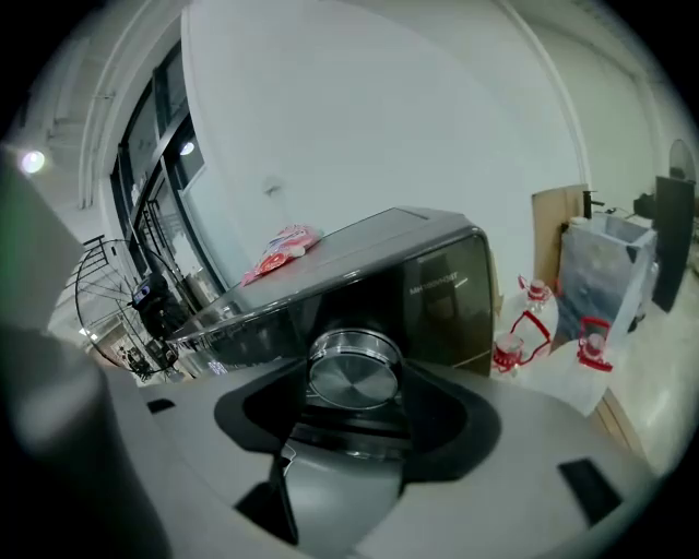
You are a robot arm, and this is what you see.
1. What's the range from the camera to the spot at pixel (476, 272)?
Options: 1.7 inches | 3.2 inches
3.2 inches
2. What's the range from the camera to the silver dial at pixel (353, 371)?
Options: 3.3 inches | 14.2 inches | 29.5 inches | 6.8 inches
3.3 inches
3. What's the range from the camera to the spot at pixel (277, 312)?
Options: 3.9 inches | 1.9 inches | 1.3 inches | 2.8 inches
3.9 inches
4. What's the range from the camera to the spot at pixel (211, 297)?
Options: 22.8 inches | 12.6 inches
22.8 inches
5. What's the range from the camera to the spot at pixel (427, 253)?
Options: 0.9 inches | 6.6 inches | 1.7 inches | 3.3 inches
3.3 inches
